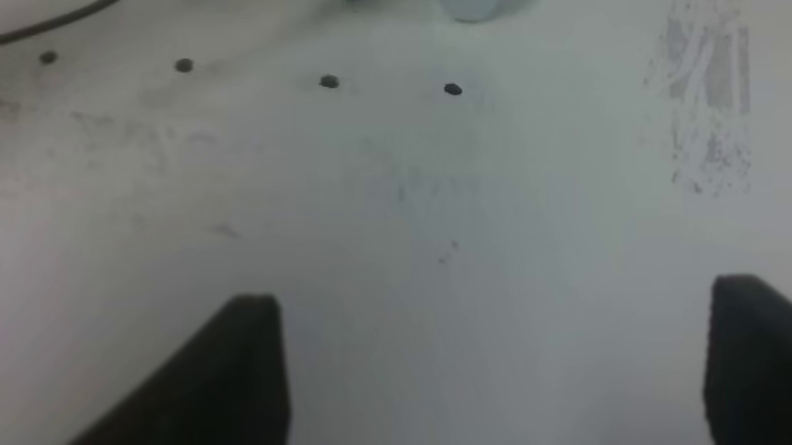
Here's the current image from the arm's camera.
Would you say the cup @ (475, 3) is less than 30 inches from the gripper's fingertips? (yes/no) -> yes
